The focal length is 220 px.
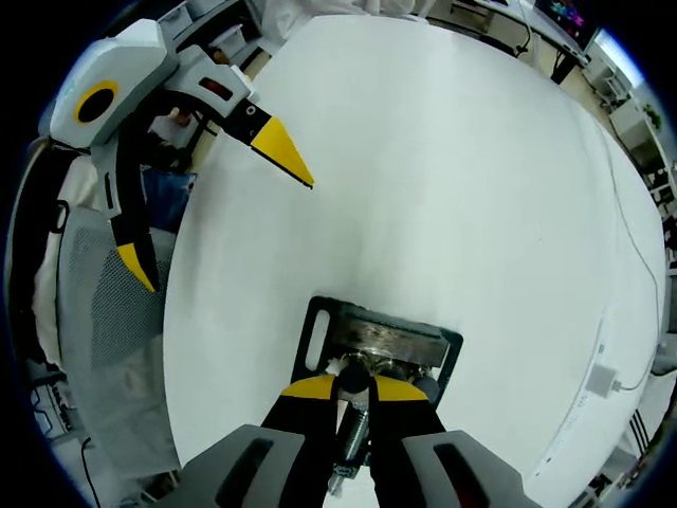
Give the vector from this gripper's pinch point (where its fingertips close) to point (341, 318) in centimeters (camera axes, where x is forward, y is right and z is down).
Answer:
(1.7, -0.9, -3.1)

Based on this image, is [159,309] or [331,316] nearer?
[331,316]

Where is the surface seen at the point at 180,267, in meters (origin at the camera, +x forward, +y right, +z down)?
(0.203, -0.192, -0.003)

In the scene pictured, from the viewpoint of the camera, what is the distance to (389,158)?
0.617ft

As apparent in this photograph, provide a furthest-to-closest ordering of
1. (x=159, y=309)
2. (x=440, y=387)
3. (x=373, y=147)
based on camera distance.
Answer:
(x=159, y=309) > (x=373, y=147) > (x=440, y=387)

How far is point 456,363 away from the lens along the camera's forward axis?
0.574 feet

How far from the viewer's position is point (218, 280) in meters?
0.20

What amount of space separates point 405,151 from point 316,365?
213mm

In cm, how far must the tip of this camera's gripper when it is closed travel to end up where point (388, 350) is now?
2.7

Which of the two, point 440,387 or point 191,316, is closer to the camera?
point 440,387

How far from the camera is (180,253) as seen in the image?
203mm

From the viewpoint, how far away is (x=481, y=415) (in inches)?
6.64

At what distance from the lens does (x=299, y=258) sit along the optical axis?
19.0cm

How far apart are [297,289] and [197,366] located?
0.16 meters

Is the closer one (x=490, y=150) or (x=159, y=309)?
(x=490, y=150)

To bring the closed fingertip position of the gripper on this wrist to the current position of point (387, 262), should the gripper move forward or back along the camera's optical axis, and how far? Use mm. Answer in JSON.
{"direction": "forward", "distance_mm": 59}

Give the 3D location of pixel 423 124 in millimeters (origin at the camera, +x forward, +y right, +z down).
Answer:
(187, 77, -151)

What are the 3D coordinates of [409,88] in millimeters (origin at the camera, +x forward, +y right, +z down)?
(190, 70, -212)

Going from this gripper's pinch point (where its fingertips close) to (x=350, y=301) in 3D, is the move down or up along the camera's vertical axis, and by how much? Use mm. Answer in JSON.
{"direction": "up", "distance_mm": 36}

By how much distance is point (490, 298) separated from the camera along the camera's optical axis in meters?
0.17

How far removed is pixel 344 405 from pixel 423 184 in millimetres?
204

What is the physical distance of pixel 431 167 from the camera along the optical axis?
18.5 centimetres

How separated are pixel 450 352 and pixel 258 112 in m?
0.23

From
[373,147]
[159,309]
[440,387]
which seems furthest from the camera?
[159,309]

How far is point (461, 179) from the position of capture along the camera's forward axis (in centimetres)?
18.2

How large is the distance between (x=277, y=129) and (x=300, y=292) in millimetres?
130

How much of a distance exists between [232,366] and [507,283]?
0.28m
